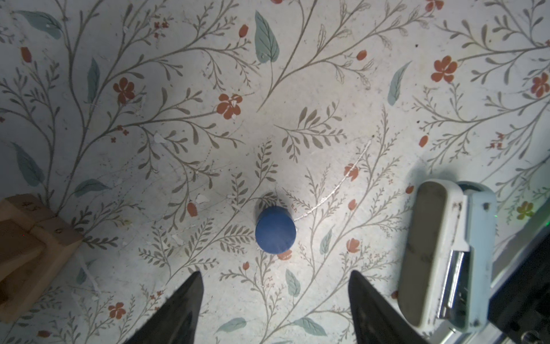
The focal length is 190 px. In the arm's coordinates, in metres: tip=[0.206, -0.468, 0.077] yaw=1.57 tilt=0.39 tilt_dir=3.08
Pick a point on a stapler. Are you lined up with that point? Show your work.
Stapler: pixel (444, 289)
Spot straight below the gripper: (271, 242)
Error right in the picture ≈ 0.120 m
Error up in the picture ≈ -0.029 m
Picture right, in the arm's axes = (cos(yaw), sin(yaw)) = (cos(1.57), sin(1.57)) = (0.001, 1.000)
Picture up, in the arm's axes = (-sin(yaw), cos(yaw)) = (-1.000, 0.001)
Move = error right × picture right + error up × picture up = 0.120 × (0.001, 1.000) + (-0.029) × (-1.000, 0.001) = (0.029, 0.120) m
Target = tip + move = (0.206, -0.468) + (0.029, 0.120) = (0.235, -0.348) m
Length of the move = √(0.029² + 0.120²) = 0.123 m
Lined up (within 0.02 m)? 0.123 ≥ 0.02, so no
